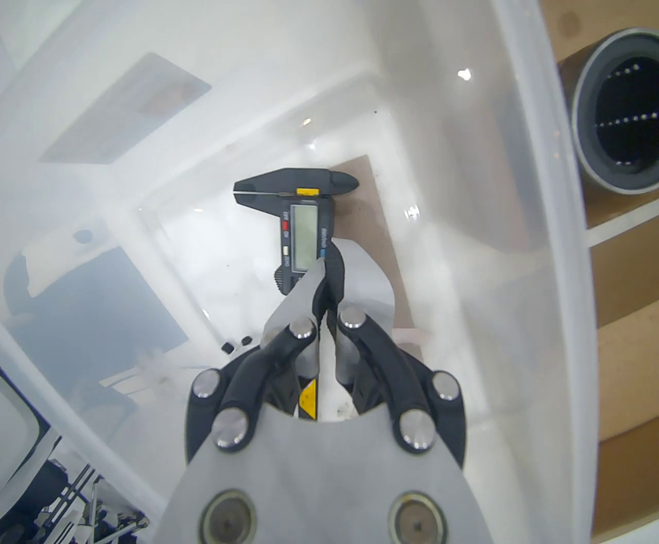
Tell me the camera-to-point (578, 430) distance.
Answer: I'd estimate 0.074 m.
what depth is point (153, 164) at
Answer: The depth is 0.147 m.
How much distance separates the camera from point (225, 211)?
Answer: Maybe 0.154 m.
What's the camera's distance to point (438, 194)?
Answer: The camera is 0.130 m from point (438, 194).
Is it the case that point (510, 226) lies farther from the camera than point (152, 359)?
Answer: No
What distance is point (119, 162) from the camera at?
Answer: Roughly 0.148 m from the viewpoint.
